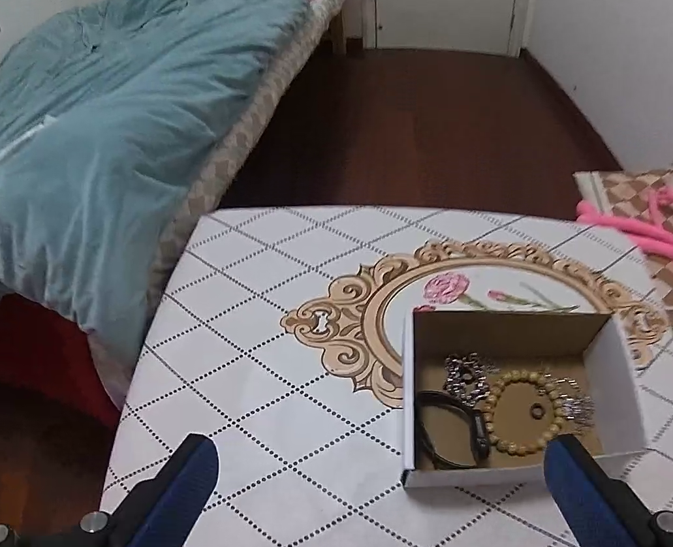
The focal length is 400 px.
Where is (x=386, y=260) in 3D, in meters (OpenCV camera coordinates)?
(0.053, -0.014, 0.420)

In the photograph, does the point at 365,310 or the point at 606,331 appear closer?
the point at 606,331

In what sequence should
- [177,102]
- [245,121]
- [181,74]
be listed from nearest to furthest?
1. [177,102]
2. [181,74]
3. [245,121]

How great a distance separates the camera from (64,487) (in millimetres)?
682

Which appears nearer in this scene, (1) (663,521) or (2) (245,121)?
(1) (663,521)

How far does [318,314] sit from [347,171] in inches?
38.45

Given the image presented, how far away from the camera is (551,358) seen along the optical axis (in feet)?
1.05

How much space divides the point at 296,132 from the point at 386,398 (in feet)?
4.44

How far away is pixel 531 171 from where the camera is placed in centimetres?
125.0

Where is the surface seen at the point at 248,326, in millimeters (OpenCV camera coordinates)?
(-86, 50, 382)

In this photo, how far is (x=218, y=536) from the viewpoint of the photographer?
25.4 centimetres

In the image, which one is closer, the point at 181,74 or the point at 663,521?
the point at 663,521

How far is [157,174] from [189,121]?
0.349 feet

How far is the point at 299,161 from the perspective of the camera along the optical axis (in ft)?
4.43

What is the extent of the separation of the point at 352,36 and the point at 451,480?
7.880 feet

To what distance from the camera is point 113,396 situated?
45.0 cm

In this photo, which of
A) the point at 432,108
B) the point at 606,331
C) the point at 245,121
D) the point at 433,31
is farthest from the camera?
the point at 433,31

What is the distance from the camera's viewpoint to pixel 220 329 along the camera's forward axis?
382mm

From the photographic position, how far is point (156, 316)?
0.40 meters

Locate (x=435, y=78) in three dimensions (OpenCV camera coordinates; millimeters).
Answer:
(464, -985, 1791)

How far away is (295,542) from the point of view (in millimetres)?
249

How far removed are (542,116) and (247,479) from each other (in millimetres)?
1807

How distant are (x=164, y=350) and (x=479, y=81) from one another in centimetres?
194.9
